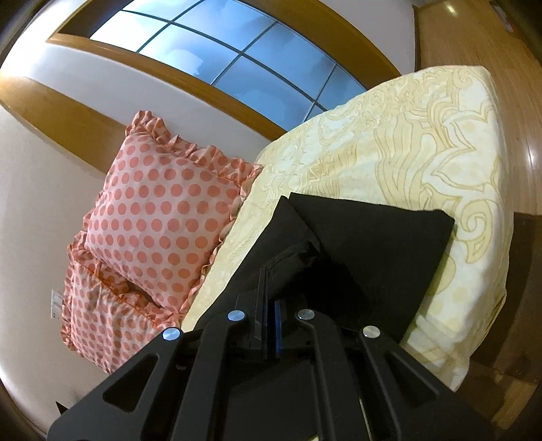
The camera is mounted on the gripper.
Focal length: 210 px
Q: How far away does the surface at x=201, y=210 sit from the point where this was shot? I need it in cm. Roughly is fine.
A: Looks like 44 cm.
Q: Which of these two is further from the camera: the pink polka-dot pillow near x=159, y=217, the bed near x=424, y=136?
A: The pink polka-dot pillow is further away.
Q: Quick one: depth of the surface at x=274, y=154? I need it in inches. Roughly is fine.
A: It's roughly 16 in from the lens.
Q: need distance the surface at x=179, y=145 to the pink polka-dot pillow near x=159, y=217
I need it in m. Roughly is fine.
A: I'd say 0.22 m.
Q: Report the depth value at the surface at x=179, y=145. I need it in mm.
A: Maybe 516 mm.
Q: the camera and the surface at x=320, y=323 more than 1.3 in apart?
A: yes
